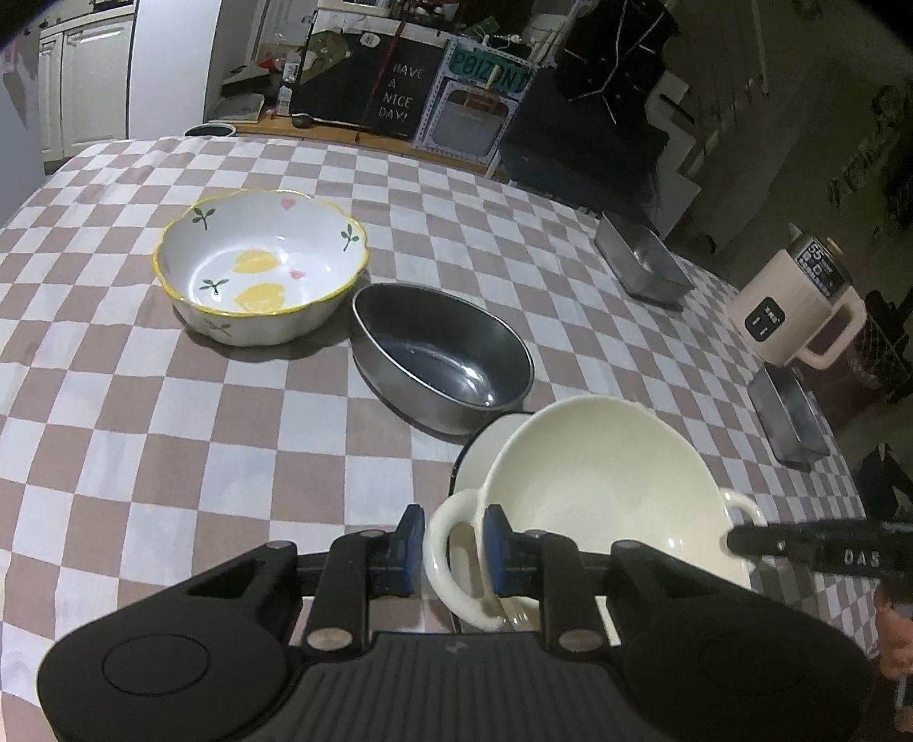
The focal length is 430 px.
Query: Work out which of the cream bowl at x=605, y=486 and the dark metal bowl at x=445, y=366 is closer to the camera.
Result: the cream bowl
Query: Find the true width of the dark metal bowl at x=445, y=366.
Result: 11 centimeters
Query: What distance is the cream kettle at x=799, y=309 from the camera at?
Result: 47 centimeters
